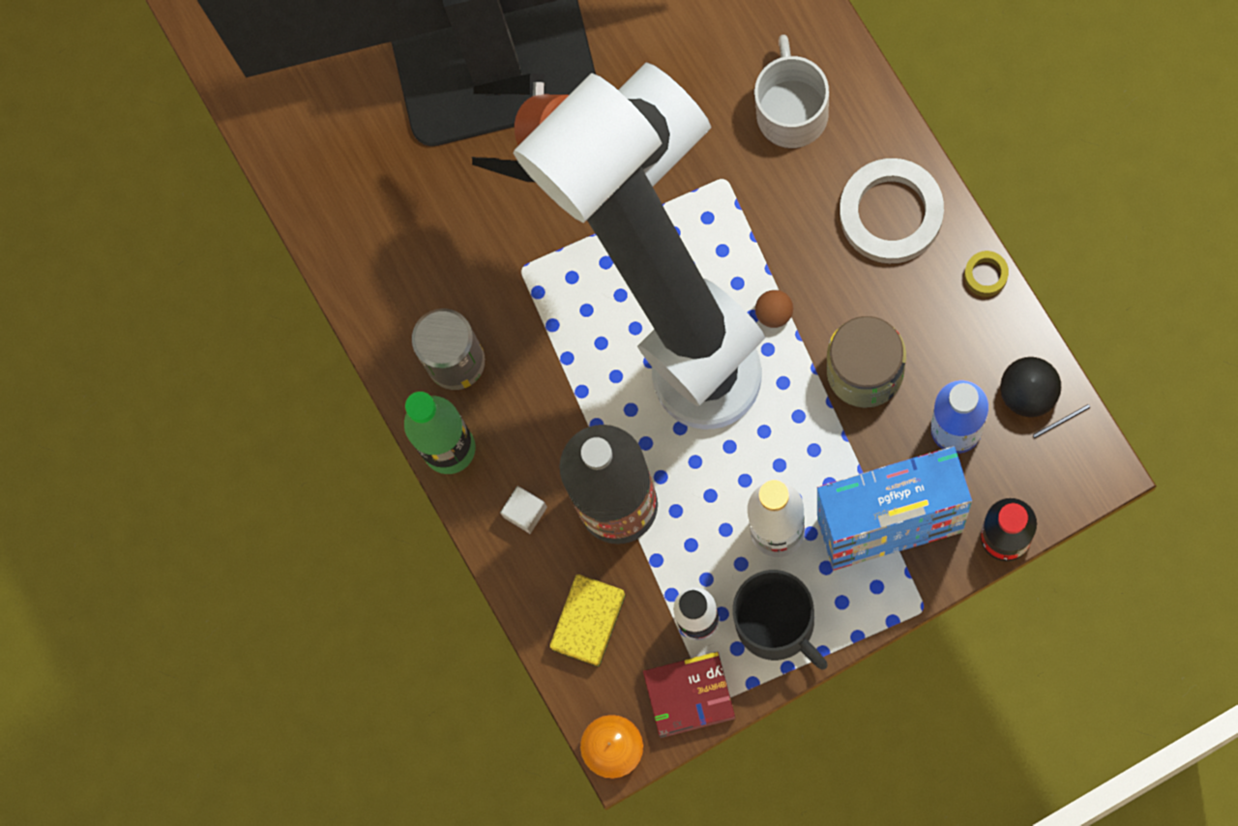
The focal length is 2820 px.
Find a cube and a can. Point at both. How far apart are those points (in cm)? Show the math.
Cube: at (523, 510), depth ≈ 309.2 cm
Can: at (448, 348), depth ≈ 304.5 cm
Difference in the image plane ≈ 19.3 cm
Depth difference = 309.2 − 304.5 = 4.7 cm
Distance = √(difference in the image plane² + depth difference²) = √(19.3² + 4.7²) = 19.9 cm
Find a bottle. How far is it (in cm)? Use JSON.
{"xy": [695, 613], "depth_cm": 296.0}
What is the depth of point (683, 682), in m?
3.049
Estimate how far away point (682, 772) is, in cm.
392.3
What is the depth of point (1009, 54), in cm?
409.8
